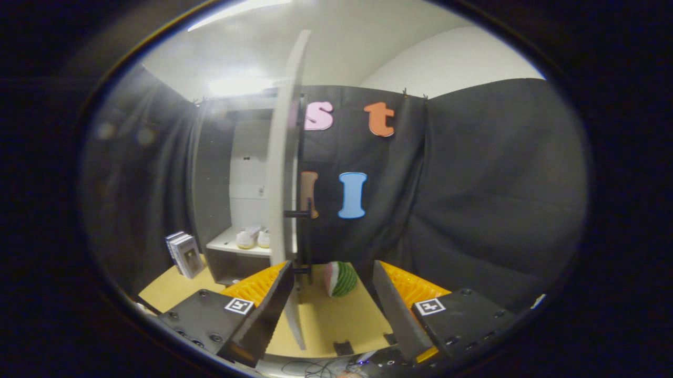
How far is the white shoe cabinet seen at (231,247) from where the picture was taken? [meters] 0.50 m
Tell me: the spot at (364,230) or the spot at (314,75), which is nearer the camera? The spot at (364,230)
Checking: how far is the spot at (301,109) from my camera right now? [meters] 0.45 m
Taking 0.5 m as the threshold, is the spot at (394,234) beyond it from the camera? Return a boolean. True
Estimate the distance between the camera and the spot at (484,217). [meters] 0.57 m
